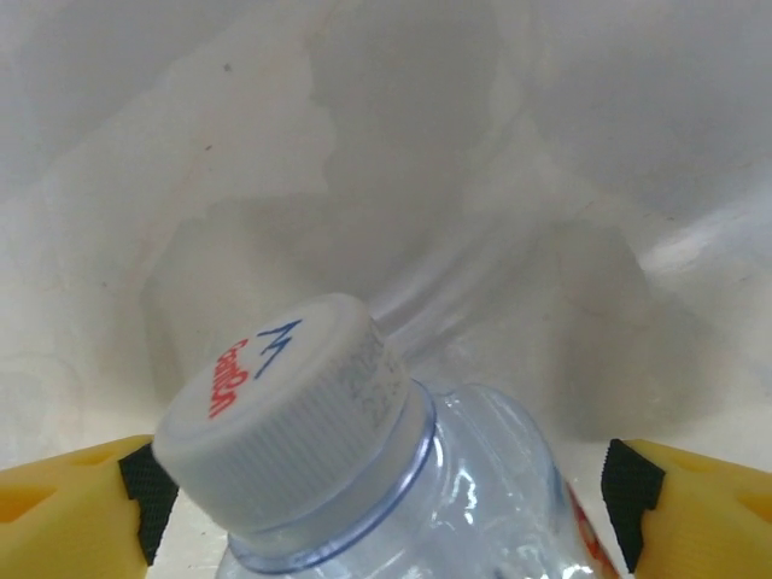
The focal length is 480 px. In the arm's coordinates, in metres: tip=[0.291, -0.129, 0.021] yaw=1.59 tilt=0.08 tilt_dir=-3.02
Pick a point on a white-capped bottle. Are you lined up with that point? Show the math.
White-capped bottle: pixel (284, 410)
Going straight down, the gripper lands at: (390, 459)
Error right in the image ≈ -0.016 m
Error up in the image ≈ 0.023 m
Image right, in the arm's axes = (cos(yaw), sin(yaw)) = (cos(1.59), sin(1.59)) = (-0.019, 1.000)
Image up, in the arm's axes = (-sin(yaw), cos(yaw)) = (-1.000, -0.019)
Move = error right * image right + error up * image up = -0.016 * (-0.019, 1.000) + 0.023 * (-1.000, -0.019) = (-0.023, -0.016) m
Target = tip + move = (0.291, -0.129) + (-0.023, -0.016) = (0.268, -0.145) m
Length of the move = sqrt((-0.023)^2 + (-0.016)^2) = 0.028 m
Lined up (within 0.02 m)? 0.028 >= 0.02, so no
